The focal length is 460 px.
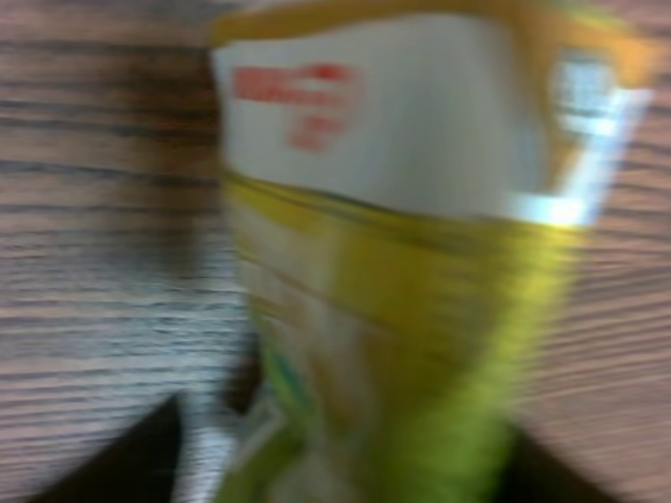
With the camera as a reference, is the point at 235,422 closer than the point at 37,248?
No

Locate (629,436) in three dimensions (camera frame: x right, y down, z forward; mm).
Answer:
(108, 68, 169)

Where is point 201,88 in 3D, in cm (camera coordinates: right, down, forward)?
(-2.9, -3.5, 9.6)

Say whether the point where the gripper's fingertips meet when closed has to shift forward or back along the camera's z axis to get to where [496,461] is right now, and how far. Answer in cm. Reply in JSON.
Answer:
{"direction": "back", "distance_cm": 2.5}

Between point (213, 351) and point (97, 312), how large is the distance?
31 millimetres

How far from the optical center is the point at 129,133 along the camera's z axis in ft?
0.316

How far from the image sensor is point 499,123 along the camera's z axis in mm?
107

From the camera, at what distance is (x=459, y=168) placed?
0.105 metres

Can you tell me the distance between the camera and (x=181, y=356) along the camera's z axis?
0.120m

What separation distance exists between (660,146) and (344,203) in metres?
0.091

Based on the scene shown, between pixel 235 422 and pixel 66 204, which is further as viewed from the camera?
pixel 235 422

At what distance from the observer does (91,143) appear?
9.6 centimetres

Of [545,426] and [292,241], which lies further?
[545,426]

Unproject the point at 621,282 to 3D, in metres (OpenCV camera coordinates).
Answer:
(0.087, 0.010, 0.140)

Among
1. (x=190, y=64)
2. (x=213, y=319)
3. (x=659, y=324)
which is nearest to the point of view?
(x=190, y=64)

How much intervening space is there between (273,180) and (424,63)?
4.1 centimetres

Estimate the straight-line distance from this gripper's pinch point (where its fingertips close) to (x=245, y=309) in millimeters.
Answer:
36

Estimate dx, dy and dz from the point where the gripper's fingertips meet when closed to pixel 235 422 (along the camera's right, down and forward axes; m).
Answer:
(-0.026, 0.016, 0.037)

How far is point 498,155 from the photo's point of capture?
0.109 m

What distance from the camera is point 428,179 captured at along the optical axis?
0.335 ft

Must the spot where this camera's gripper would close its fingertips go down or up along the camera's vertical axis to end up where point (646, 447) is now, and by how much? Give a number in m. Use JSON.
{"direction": "down", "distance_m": 0.040}

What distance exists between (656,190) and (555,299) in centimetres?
4.1

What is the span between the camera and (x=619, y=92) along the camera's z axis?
114 mm

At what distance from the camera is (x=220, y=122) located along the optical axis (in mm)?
99

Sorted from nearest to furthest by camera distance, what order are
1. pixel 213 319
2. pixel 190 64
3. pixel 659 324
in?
pixel 190 64, pixel 213 319, pixel 659 324
